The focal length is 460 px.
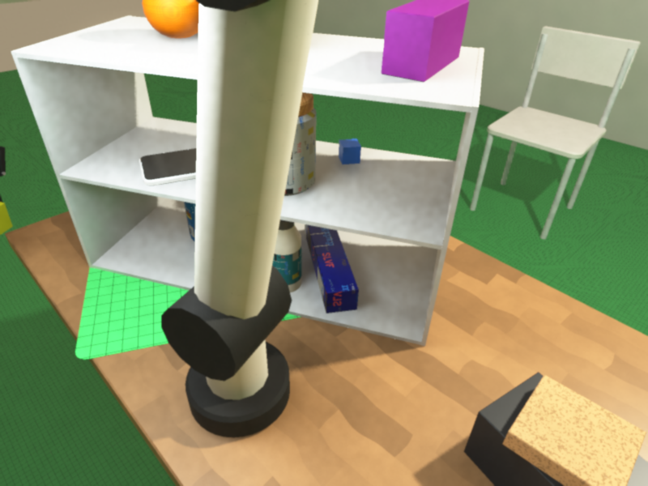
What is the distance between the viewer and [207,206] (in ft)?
1.093

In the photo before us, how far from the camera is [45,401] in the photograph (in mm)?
1498

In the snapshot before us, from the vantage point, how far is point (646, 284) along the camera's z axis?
201.9cm

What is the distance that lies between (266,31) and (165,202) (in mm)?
652

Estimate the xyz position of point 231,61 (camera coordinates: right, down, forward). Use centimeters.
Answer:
(-5.1, -10.1, 25.7)

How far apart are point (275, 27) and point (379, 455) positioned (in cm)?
40.9

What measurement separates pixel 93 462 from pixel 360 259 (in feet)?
3.705

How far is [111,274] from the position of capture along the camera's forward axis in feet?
2.260

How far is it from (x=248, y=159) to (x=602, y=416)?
0.377 m

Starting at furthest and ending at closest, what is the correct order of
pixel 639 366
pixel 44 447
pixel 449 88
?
pixel 44 447, pixel 639 366, pixel 449 88

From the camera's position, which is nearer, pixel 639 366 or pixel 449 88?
pixel 449 88

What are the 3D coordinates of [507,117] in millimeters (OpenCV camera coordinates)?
(916, -625, 2319)

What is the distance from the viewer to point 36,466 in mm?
1328

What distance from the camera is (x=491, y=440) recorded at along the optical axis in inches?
17.02

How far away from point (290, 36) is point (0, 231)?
0.575m

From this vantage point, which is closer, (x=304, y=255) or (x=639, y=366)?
(x=639, y=366)

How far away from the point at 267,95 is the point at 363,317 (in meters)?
0.405

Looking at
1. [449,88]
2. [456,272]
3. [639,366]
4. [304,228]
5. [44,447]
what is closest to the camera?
[449,88]

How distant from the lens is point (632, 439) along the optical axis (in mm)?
393

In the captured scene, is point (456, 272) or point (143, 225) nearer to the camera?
point (456, 272)

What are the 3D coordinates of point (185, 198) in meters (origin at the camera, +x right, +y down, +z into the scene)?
(-0.169, -0.055, 0.565)

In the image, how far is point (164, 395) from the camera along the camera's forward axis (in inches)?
20.65

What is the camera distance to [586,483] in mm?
364
